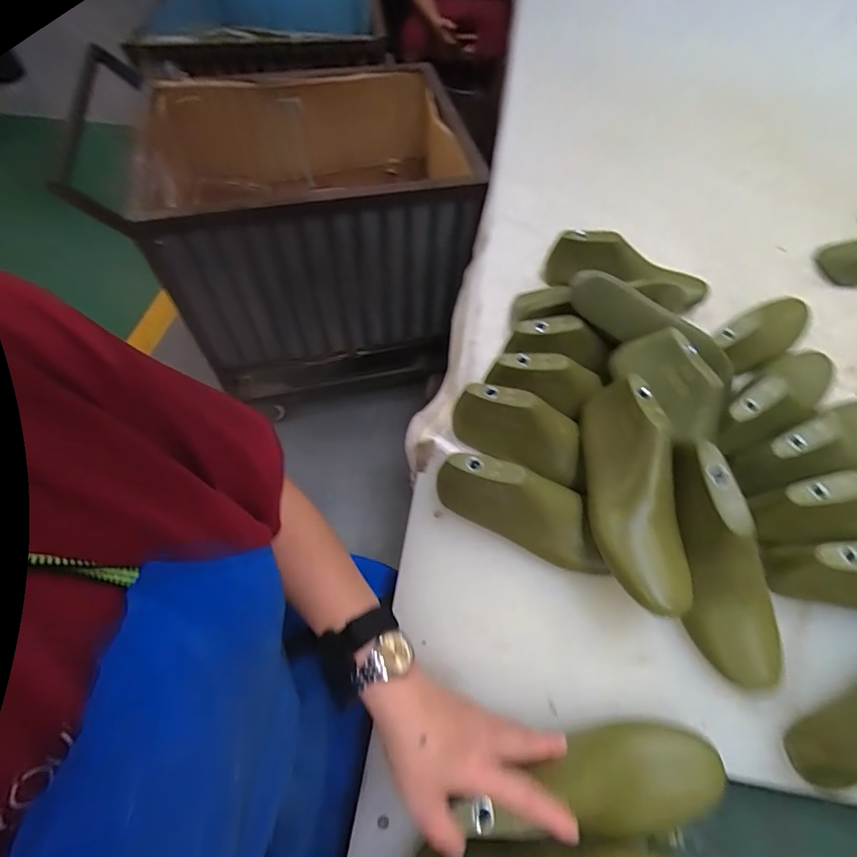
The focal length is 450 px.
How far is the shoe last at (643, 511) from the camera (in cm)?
43.8
